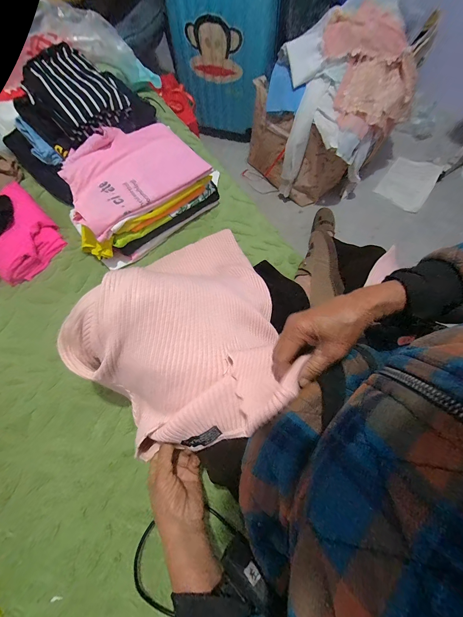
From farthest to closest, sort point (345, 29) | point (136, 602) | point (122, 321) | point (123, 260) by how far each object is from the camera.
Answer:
point (345, 29)
point (123, 260)
point (136, 602)
point (122, 321)

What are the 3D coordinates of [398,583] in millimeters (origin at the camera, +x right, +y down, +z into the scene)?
(74, 121, 112)

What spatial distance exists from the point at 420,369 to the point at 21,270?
2.307 feet

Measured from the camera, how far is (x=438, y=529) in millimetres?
110

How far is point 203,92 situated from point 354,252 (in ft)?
3.440

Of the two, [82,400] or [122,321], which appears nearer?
[122,321]

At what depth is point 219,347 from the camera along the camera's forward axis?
1.135ft

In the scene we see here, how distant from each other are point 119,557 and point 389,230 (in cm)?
142.9

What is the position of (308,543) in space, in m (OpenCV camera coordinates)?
(0.041, 0.126, 0.136)

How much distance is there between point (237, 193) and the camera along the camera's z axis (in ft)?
2.120

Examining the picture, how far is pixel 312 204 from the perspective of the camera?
3.687 ft

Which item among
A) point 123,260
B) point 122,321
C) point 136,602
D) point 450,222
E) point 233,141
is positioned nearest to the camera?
point 122,321

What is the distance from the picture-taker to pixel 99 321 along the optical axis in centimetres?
31.0

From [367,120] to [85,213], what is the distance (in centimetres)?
91.2

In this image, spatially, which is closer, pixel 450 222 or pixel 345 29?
pixel 345 29

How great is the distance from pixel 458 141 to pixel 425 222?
1.456ft

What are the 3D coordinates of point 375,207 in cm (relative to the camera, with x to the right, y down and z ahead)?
(65.6, -46.4, 115.6)

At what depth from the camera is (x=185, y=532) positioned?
0.288m

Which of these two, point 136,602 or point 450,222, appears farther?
point 450,222

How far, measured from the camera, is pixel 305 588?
126 millimetres

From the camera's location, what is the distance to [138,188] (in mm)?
508

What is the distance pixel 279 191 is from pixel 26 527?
127.4cm

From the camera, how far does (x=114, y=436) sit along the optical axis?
0.450m
